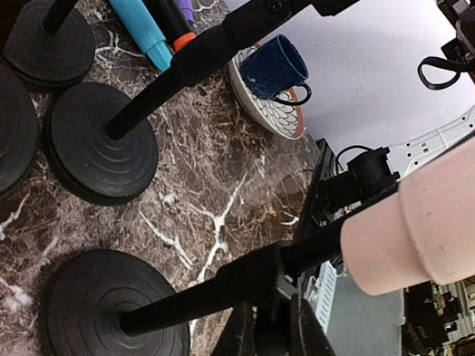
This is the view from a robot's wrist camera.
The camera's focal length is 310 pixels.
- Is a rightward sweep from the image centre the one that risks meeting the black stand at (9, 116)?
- no
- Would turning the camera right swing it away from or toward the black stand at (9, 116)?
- away from
